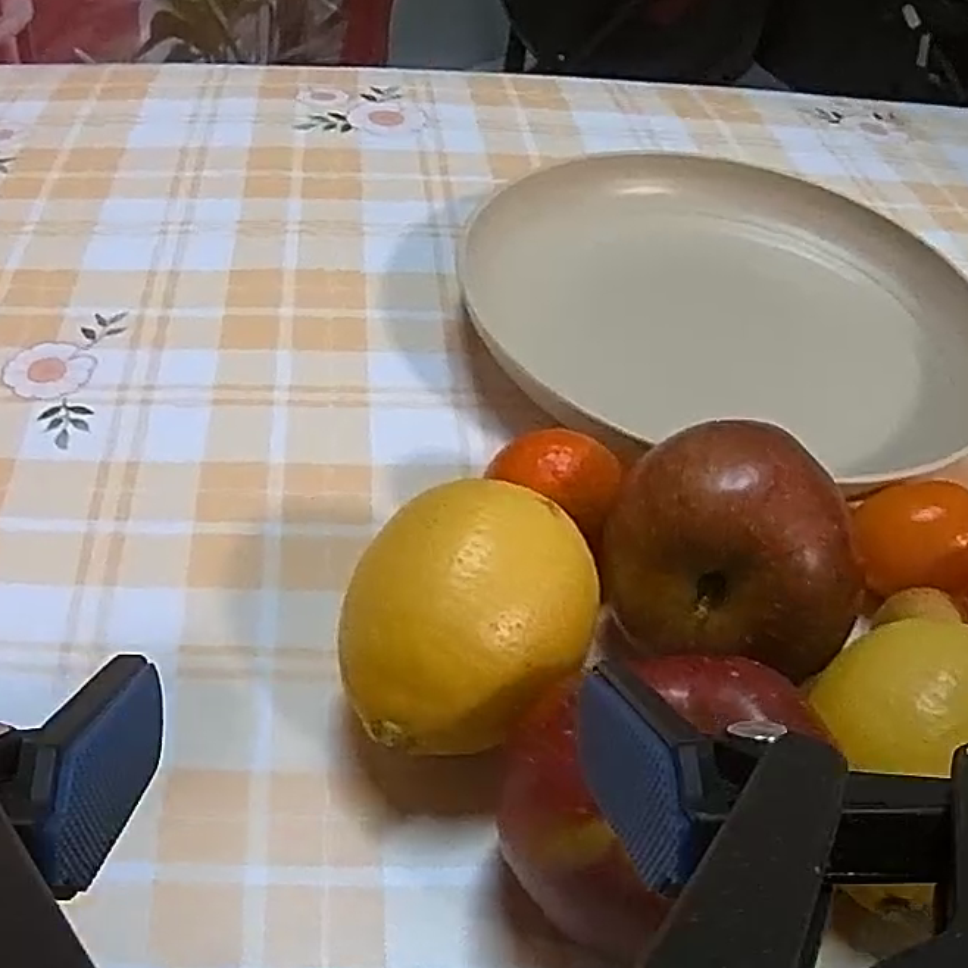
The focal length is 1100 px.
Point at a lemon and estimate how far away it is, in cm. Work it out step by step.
Position in the image: (470, 618)
Edges: (350, 712), (572, 522)
Size in pixels = sqrt((572 - 350)**2 + (712 - 522)**2) = 292 px
Actual size ~ 6.3 cm
Distance = focal length * actual size / size in pixels = 1100 * 6.3 / 292 = 23.7 cm
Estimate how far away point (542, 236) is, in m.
0.400
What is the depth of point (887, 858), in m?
0.089
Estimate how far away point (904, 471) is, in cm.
28.3
